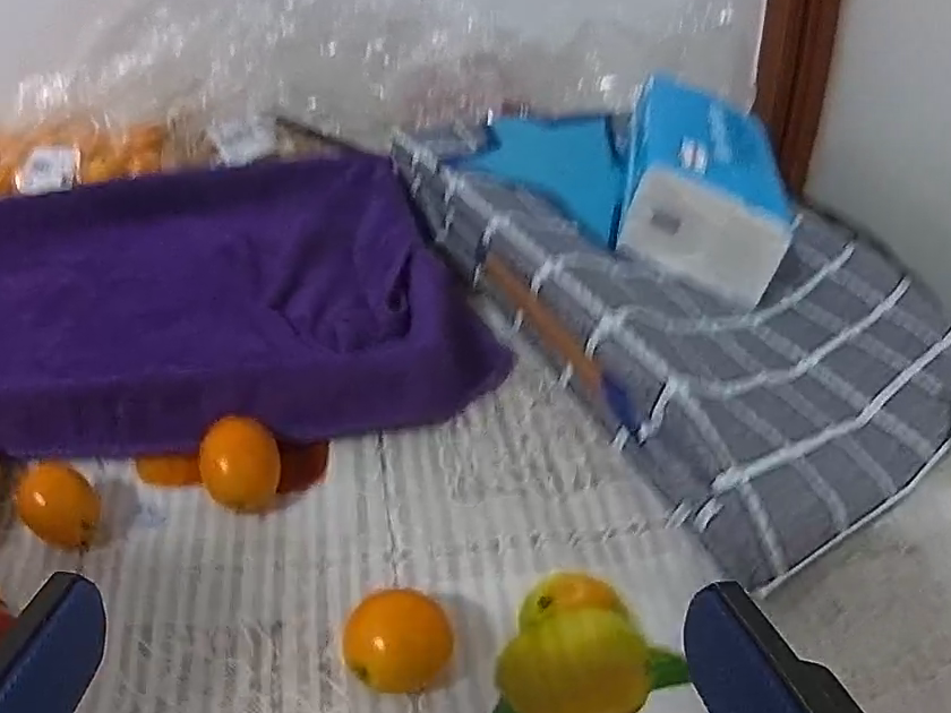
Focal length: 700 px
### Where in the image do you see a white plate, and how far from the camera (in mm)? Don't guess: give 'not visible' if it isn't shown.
not visible

